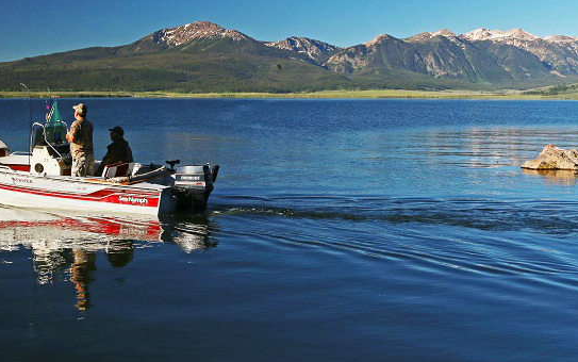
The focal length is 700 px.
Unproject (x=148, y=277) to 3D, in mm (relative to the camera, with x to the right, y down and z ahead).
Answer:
(-2955, 2026, 14619)

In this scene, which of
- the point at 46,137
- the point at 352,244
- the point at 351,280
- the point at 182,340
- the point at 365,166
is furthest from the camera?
the point at 365,166

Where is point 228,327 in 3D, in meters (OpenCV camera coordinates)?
(-0.99, 2.40, 11.41)

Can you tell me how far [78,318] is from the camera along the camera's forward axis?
11.7 metres

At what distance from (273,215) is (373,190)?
657 cm

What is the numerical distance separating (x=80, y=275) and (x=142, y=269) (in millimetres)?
1334

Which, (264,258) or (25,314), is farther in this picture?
(264,258)

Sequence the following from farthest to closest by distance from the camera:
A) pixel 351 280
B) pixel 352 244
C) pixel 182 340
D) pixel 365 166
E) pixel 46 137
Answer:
pixel 365 166 → pixel 46 137 → pixel 352 244 → pixel 351 280 → pixel 182 340

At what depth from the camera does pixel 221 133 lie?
64.5 metres

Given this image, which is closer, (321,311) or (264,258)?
(321,311)

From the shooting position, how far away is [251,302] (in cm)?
1281

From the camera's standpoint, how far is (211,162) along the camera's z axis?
125ft

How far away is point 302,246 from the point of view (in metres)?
17.2

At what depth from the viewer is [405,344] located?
35.1 ft

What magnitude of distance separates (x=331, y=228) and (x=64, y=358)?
33.4ft

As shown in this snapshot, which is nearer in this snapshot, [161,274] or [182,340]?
[182,340]

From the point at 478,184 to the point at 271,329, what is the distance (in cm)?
1862

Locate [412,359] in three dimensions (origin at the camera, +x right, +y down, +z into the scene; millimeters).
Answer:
(1781, 2574, 10142)

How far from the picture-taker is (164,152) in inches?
1719

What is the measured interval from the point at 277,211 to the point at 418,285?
8.14 m

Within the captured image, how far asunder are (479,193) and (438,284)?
40.9 ft

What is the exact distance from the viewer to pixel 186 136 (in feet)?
194

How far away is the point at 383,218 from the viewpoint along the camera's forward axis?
798 inches
